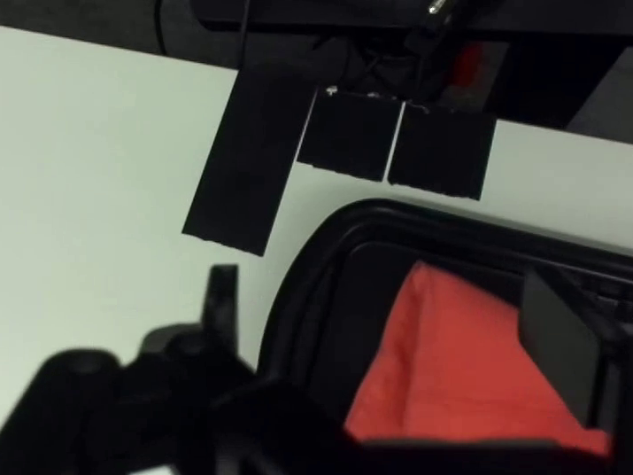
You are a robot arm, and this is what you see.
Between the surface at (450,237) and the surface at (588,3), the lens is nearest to the surface at (450,237).
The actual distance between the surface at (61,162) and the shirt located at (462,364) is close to 26.0 cm.
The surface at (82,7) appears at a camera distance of 130.9 cm.
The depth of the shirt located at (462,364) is 32.7 cm.
